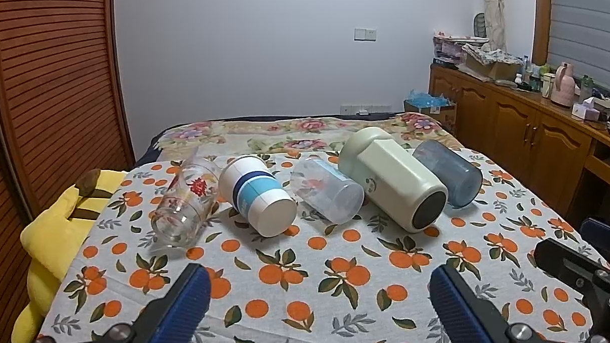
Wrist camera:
The estimated distance from the yellow plush toy @ <61, 227> to the blue-grey translucent cup @ <450, 172> is 65.6 cm.
The z-distance from the camera to the yellow plush toy @ <61, 227> is 41.0 cm.
The depth of the wooden sideboard @ <525, 132> is 139.3 cm.
Of the pair the orange-print tablecloth @ <305, 332> and the large pale green cup @ <392, 184>, the one farther out is the large pale green cup.
A gripper closing on the large pale green cup @ <392, 184> needs an opening of about 7.5 cm.
The object referred to as the large pale green cup @ <392, 184> is roughly 14.9 cm long.
